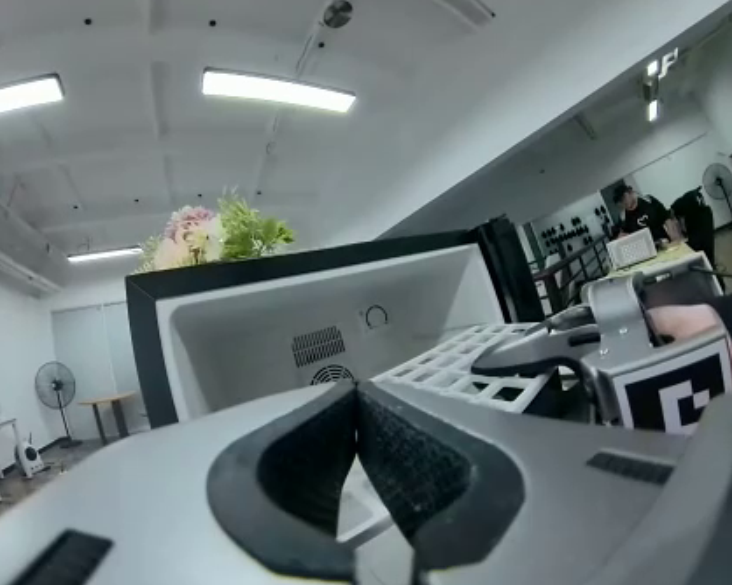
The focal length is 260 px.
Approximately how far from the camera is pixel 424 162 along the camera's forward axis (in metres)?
3.04

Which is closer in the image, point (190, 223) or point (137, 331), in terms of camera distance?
point (137, 331)

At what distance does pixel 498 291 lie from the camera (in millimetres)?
356

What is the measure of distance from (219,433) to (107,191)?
482.4 cm

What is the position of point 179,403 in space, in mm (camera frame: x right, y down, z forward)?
(-133, 85, 163)

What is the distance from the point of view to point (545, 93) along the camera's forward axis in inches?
68.20

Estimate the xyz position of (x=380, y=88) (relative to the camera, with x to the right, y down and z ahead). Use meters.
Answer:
(0.219, -2.488, 2.668)

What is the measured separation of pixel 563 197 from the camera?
4176mm

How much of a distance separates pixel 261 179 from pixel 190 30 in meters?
2.68

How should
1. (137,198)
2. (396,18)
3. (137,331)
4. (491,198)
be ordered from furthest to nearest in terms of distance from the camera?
(491,198) > (137,198) > (396,18) > (137,331)

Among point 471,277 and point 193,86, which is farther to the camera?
point 193,86

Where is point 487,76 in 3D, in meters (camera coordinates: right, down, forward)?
(1.290, -2.140, 2.031)

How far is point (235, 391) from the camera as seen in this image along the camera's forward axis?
357mm

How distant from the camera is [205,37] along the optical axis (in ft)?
4.58

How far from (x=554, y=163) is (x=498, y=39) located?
3.18m

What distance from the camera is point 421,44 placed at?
210.9 centimetres

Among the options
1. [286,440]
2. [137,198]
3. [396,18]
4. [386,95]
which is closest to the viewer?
[286,440]

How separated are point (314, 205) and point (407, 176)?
8.580ft

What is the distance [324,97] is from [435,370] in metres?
2.21

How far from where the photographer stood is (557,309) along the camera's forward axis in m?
2.20

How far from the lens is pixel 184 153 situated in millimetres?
2706

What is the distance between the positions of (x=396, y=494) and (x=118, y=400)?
206.62 inches

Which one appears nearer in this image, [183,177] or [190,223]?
[190,223]
